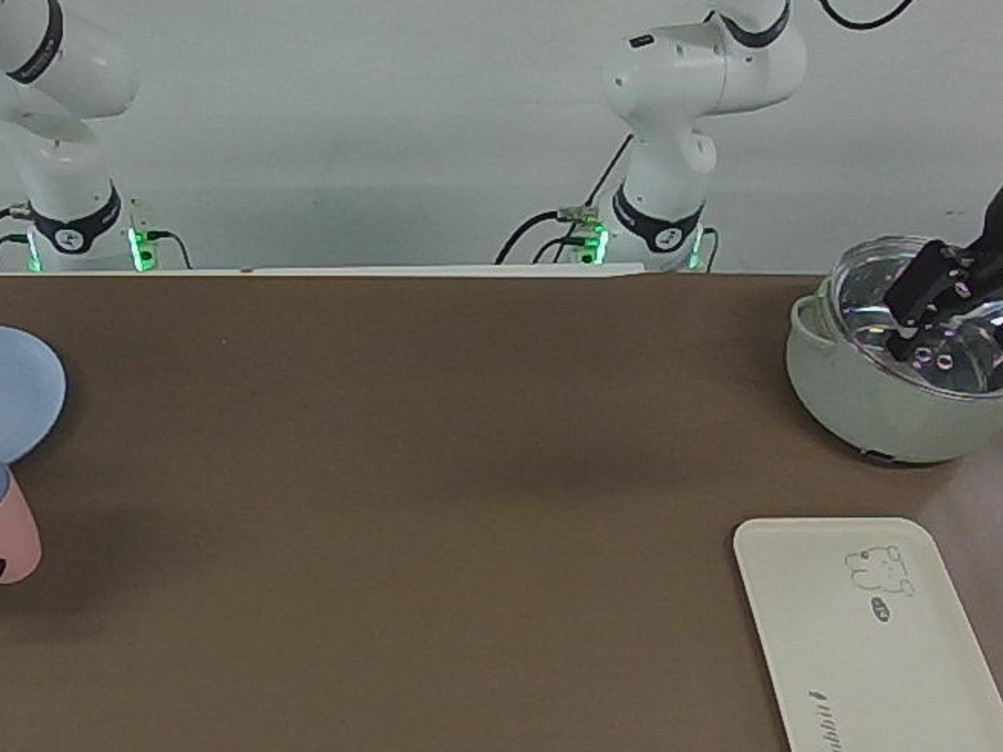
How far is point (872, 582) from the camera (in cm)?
98.8
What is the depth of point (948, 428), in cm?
100.1
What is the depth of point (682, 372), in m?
1.154
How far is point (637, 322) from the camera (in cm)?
120.7
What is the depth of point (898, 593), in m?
0.984
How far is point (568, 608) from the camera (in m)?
0.971
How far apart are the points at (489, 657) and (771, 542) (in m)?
0.337
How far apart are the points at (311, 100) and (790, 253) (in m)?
1.122
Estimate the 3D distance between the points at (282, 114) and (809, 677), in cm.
134.1
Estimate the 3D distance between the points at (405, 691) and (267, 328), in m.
0.506
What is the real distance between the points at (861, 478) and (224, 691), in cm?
74.7
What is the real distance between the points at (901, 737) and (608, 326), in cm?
57.0
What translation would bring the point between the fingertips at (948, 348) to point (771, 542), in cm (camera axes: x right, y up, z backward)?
-1.5, -17.6, -28.8
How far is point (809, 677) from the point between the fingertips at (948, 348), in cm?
36.1
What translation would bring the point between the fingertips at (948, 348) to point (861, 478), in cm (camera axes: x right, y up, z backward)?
11.4, -10.8, -35.0
